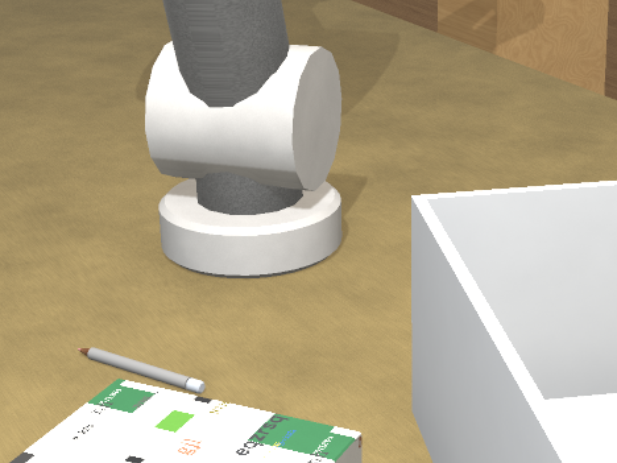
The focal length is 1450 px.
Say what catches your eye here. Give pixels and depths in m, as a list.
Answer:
- pen [144, 370]: 0.799 m

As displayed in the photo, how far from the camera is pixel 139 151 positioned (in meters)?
1.166

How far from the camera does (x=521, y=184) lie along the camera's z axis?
107.0 cm

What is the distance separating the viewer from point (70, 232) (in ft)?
3.300

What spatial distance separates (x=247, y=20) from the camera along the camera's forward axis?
86.1 centimetres

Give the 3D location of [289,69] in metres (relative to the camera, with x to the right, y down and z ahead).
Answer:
(-0.012, -0.100, 0.894)

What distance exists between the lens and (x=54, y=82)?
4.461 ft

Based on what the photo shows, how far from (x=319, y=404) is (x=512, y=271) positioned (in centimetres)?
12.6

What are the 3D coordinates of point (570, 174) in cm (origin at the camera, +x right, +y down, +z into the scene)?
(19.6, -4.2, 108.5)

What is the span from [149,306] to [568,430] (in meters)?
0.283

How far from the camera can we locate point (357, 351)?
82.4 cm

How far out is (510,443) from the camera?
1.798 feet

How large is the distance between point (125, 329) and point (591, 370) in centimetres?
27.6

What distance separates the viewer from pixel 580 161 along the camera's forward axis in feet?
3.648
